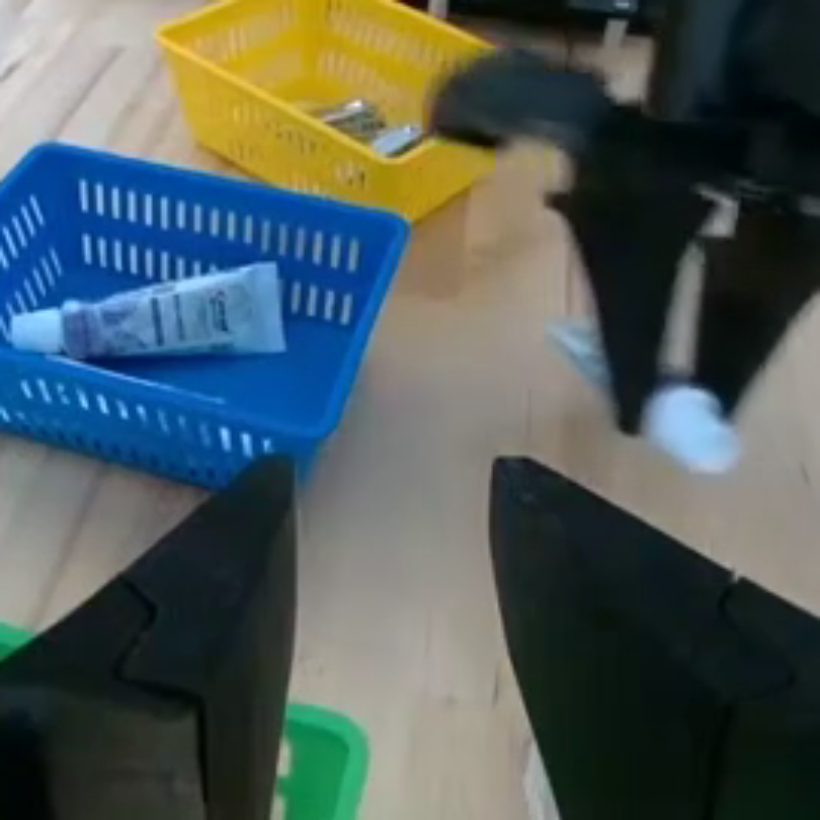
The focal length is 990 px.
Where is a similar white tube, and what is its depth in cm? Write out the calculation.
Position in the image: (150, 323)
Edge pixels: (12, 316), (280, 307)
Apparent size = sqrt((280 - 12)**2 + (316 - 307)**2) = 268 px
Actual size ~ 10.1 cm
Distance from the camera = focal length * actual size / apparent size = 990 * 10.1 / 268 = 37.3 cm
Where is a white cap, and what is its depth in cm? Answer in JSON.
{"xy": [687, 423], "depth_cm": 29.2}
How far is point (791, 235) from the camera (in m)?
0.290
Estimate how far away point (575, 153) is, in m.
0.272
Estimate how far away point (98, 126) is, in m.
0.503
